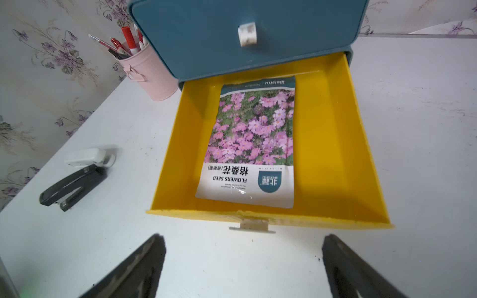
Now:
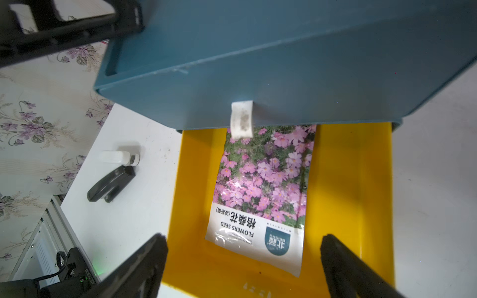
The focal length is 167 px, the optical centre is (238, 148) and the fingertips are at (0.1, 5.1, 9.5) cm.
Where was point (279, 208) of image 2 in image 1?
[269, 154]
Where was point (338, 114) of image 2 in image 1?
[309, 40]
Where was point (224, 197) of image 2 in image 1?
[217, 156]
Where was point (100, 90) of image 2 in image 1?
[135, 6]
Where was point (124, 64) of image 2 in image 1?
out of view
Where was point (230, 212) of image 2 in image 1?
[223, 166]
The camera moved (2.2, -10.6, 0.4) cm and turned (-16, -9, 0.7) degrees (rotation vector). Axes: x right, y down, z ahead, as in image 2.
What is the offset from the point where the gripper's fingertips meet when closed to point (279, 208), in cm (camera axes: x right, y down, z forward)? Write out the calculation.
Match in image 1: (269, 154)
Lens distortion: small
With the camera's turn undone = (269, 154) rotated by (16, 9, -0.7) degrees = (299, 105)
Shift in y = 105 − 208 = -103 px
Pixels from centre = 105 − 148 = -43 px
Depth = (focal length × move down − pixels from centre × move ahead) ÷ shift = (167 × (-10.6) − (-43) × 0.4) ÷ (-103) = (-1770.2 − (-17.2)) ÷ (-103) = -1753 ÷ (-103) = 17.0 cm
Right of the camera ≈ 4.1 cm
Down from the camera ≈ 5.8 cm
Offset = (right, down, depth) − fingertips = (4.1, 5.8, 17.0) − (0.1, 5.1, 9.5) = (4.0, 0.7, 7.5) cm
Between the fingers? no
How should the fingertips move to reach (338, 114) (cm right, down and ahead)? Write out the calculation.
Match in image 1: (309, 40)
Lens distortion: small
With the camera's turn undone = (309, 40) rotated by (16, 9, -0.7) degrees = (368, -63)
Shift in y = -63 − 114 = -177 px
Pixels from centre = -63 − 148 = -211 px
Depth = (focal length × move down − pixels from centre × move ahead) ÷ shift = (167 × (-10.6) − (-211) × 0.4) ÷ (-177) = (-1770.2 − (-84.4)) ÷ (-177) = -1685.8 ÷ (-177) = 9.5 cm
Right of the camera = (x − centre x) × depth ÷ focal length = (338 − 238) × 9.5 ÷ 167 = 5.7 cm
Down from the camera = (y − centre y) × depth ÷ focal length = (114 − 148) × 9.5 ÷ 167 = -1.9 cm
Offset = (right, down, depth) − fingertips = (5.7, -1.9, 9.5) − (0.1, 5.1, 9.5) = (5.6, -7.0, 0.0) cm
Between the fingers? no
